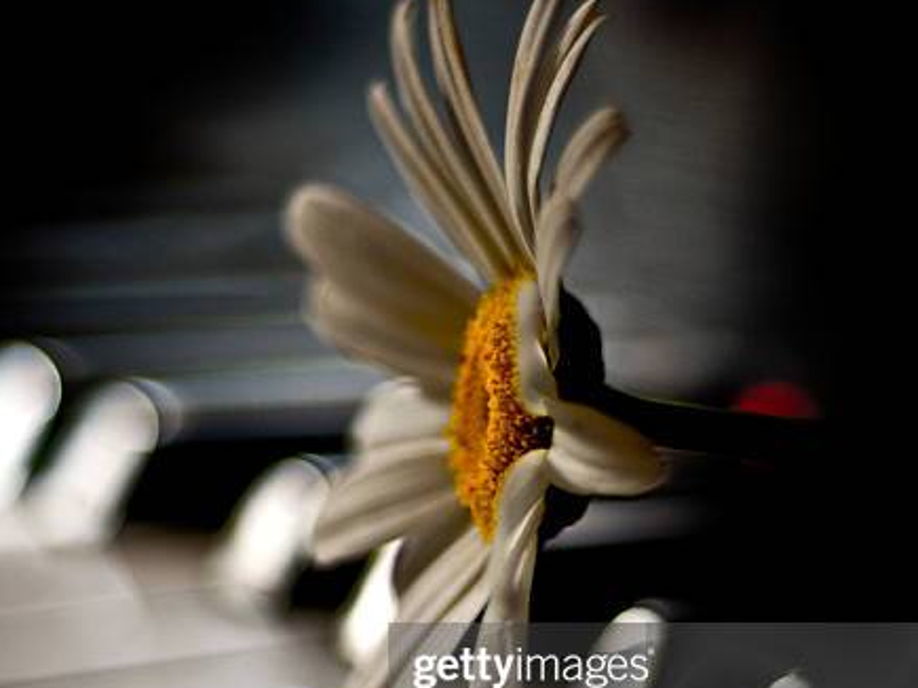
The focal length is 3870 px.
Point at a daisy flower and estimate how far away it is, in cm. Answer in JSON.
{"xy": [465, 359], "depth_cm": 40.2}
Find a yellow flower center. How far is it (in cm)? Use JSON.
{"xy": [490, 408], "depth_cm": 39.0}
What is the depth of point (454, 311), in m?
0.41
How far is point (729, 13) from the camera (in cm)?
52.3
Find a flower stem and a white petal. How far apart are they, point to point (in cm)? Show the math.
Flower stem: at (716, 429), depth ≈ 37.5 cm
White petal: at (465, 100), depth ≈ 39.2 cm
Difference across the image ≈ 4.1 cm
Depth difference = 39.2 − 37.5 = 1.7 cm
Distance = √(difference across the image² + depth difference²) = √(4.1² + 1.7²) = 4.4 cm
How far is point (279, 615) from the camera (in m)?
0.51
